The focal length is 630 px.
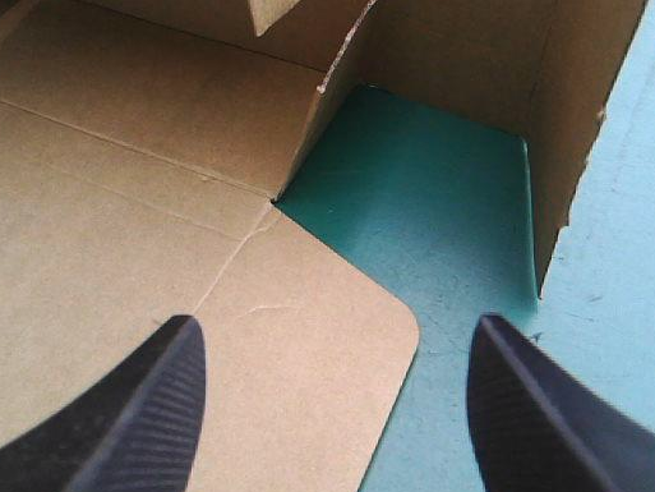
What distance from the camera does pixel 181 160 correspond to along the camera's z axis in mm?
343

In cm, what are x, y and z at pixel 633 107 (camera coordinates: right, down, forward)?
(16.7, -7.6, 34.3)

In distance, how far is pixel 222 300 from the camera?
0.296m

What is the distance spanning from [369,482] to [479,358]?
0.155m

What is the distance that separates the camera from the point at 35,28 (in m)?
0.410

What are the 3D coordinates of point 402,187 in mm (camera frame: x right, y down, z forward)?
(39, -30, 325)

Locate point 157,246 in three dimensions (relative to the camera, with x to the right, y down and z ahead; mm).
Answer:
(-84, 0, 315)

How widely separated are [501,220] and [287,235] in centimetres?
10.5

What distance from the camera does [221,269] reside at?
305mm

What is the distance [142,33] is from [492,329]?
36.1 centimetres

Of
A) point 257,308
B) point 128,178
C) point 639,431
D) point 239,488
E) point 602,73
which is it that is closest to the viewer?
point 639,431

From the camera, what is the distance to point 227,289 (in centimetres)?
29.9

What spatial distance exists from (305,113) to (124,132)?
0.341ft

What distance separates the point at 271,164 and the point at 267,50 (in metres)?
0.086

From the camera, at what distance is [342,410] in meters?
0.265

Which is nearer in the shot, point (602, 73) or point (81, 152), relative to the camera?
point (602, 73)

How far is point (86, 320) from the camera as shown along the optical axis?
0.968 ft

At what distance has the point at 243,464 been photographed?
0.841 feet

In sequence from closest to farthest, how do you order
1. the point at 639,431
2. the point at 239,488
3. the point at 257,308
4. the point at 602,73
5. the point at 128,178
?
1. the point at 639,431
2. the point at 602,73
3. the point at 239,488
4. the point at 257,308
5. the point at 128,178

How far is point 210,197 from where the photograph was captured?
12.97 inches

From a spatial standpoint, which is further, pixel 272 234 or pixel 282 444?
pixel 272 234

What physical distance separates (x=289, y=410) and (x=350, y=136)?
0.154 meters
